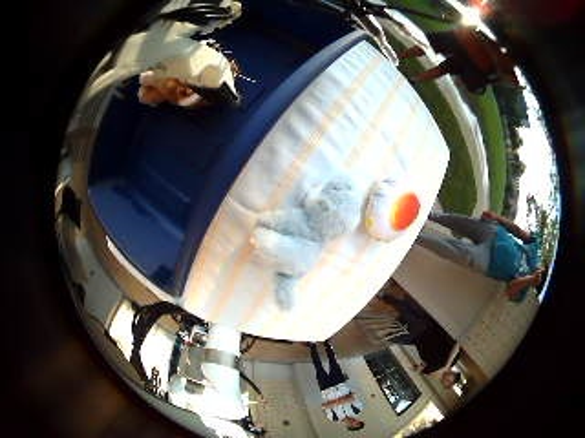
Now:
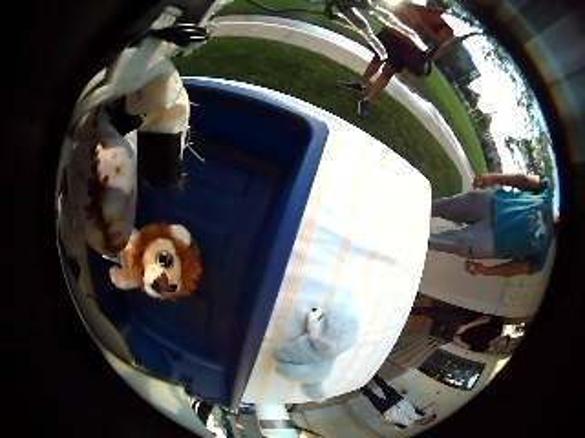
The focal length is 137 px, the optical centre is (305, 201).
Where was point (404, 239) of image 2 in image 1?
[415, 180]
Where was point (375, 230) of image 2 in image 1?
[392, 149]
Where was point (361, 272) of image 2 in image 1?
[369, 179]
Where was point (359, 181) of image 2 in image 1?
[388, 101]
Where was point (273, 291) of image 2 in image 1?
[311, 69]
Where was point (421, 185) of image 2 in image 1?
[442, 148]
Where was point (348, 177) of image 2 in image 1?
[379, 93]
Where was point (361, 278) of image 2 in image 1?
[368, 184]
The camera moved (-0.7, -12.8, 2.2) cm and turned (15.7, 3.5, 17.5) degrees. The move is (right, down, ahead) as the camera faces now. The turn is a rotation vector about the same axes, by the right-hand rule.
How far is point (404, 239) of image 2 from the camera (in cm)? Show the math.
Same point in image 1: (415, 180)
Lens distortion: too large to triangulate
Estimated depth ≈ 25.1 cm
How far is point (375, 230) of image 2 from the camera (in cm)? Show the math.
Same point in image 1: (392, 149)
Lens distortion: too large to triangulate
Estimated depth ≈ 22.6 cm
